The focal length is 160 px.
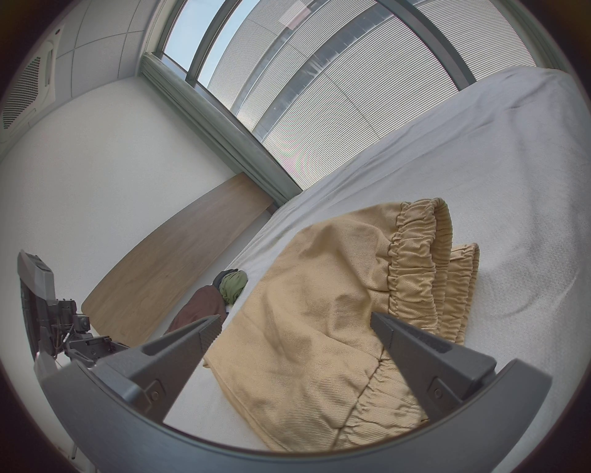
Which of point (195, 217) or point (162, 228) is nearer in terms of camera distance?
point (162, 228)

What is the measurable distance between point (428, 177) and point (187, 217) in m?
1.161

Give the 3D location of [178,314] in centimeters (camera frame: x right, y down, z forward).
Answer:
(-37.6, 25.1, 41.4)

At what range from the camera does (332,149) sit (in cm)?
102.4

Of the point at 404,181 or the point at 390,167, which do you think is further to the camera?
the point at 390,167

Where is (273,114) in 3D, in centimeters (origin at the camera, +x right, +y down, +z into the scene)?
(-16.0, -91.5, 102.1)

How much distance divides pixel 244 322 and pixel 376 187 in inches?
12.73

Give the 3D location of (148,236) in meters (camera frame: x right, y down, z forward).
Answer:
(-0.856, 0.000, 0.730)

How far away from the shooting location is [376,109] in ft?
2.448

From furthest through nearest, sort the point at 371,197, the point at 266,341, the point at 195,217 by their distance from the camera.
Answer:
1. the point at 195,217
2. the point at 371,197
3. the point at 266,341

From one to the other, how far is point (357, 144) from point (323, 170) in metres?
0.314

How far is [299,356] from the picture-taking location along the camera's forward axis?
9.6cm

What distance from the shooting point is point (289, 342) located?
108 mm

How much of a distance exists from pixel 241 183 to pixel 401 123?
124.6cm

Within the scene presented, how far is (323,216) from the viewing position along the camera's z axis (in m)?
0.396

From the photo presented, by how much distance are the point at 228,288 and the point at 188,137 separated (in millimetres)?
1478

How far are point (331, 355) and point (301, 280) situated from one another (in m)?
0.086

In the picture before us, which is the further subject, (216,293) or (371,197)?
(216,293)

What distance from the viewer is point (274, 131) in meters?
1.107

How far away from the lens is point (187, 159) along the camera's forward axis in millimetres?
1077

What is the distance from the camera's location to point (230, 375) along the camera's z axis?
12.4 centimetres

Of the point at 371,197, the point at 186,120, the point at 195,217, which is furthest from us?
the point at 186,120

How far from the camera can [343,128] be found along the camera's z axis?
90.4 centimetres
